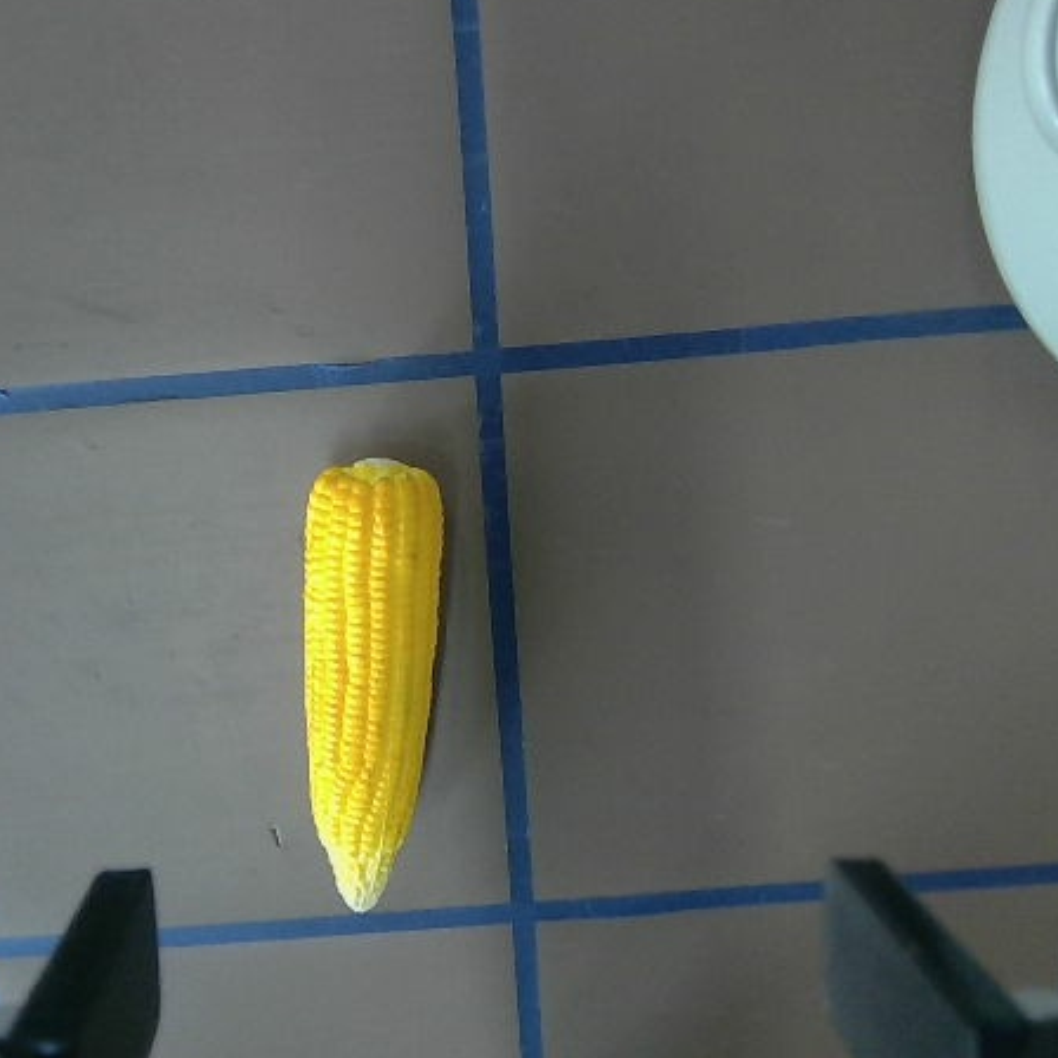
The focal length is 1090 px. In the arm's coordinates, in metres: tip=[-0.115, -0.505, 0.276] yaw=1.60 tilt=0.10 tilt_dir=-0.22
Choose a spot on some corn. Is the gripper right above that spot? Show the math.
Corn: pixel (376, 506)
Going straight down, the gripper lands at: (446, 516)
Offset right in the picture ≈ -0.025 m
Offset up in the picture ≈ 0.008 m
Picture right, in the arm's axes = (cos(yaw), sin(yaw)) = (cos(1.60), sin(1.60)) = (-0.029, 1.000)
Picture up, in the arm's axes = (-sin(yaw), cos(yaw)) = (-1.000, -0.029)
Move = offset right × picture right + offset up × picture up = -0.025 × (-0.029, 1.000) + 0.008 × (-1.000, -0.029) = (-0.007, -0.025) m
Target = tip + move = (-0.115, -0.505) + (-0.007, -0.025) = (-0.122, -0.530) m
Distance to move = √((-0.007)² + (-0.025)²) = 0.026 m
Lined up (within 0.02 m)? 0.026 ≥ 0.02, so no
